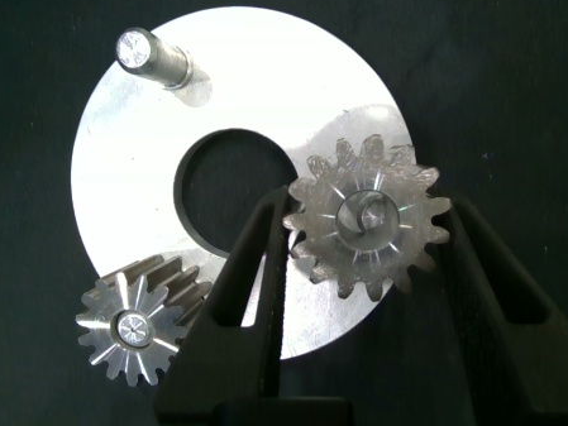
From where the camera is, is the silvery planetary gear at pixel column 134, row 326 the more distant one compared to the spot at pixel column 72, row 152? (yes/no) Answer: no
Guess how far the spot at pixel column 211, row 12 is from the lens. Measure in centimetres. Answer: around 15.1 centimetres
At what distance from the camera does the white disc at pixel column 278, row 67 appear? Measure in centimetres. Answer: around 14.9 centimetres
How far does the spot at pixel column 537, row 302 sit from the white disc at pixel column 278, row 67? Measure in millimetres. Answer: around 114 millimetres
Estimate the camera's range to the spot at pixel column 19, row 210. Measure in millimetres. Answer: around 188 millimetres
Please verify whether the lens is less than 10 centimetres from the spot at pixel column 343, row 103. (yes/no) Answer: no
